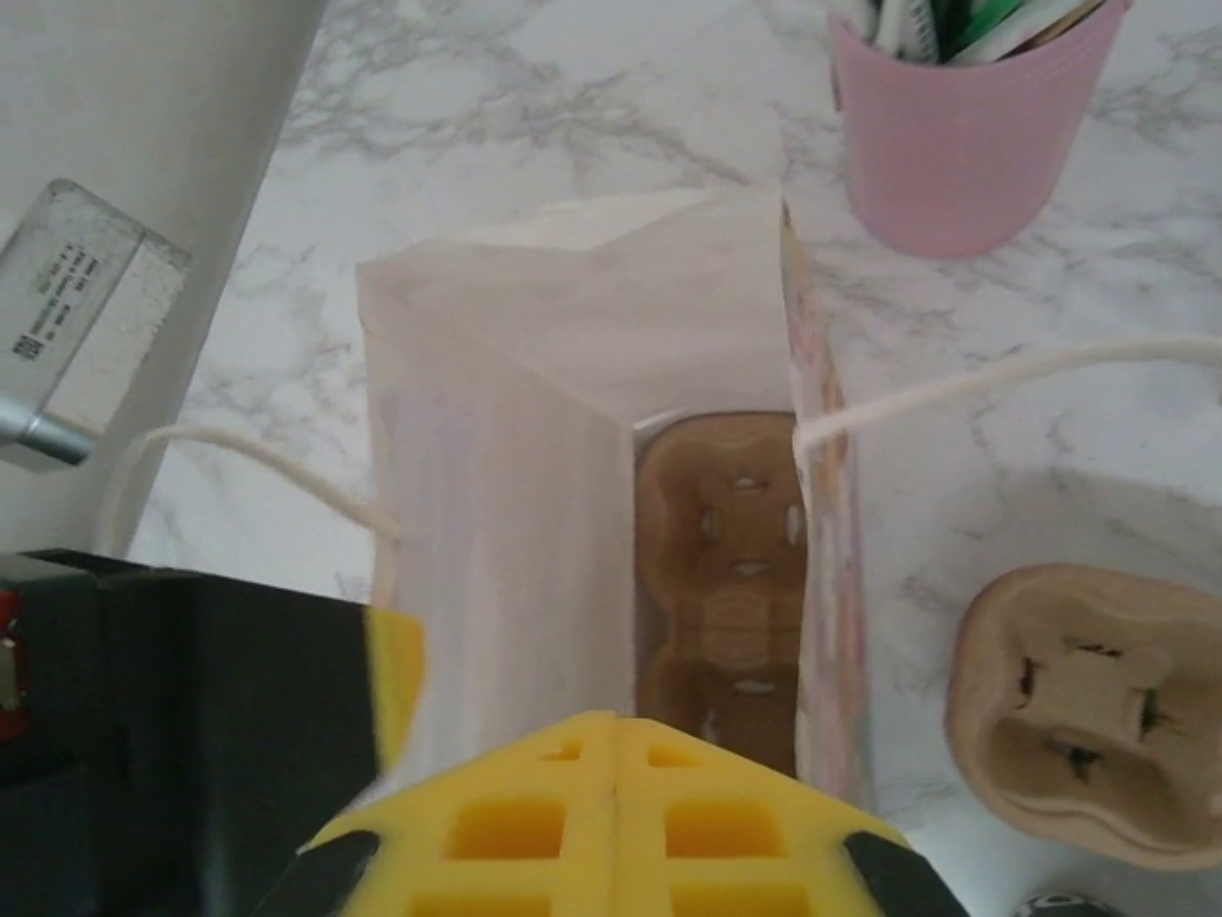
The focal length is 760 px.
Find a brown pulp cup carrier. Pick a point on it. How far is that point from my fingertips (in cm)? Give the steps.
Where the fingertips would meet: pixel (614, 750), depth ≈ 9.3 cm
Brown pulp cup carrier: pixel (1083, 705), depth ≈ 32.0 cm
Ahead = object depth − fingertip depth = 32.0 − 9.3 = 22.7 cm
Right of the fingertips ≈ 20.2 cm
Down from the fingertips ≈ 6.8 cm
Total distance = √(ahead² + right² + down²) = √(22.7² + 20.2² + 6.8²) = 31.1 cm
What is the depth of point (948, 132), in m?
0.300
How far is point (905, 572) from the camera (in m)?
0.388
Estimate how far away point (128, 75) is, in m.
0.557
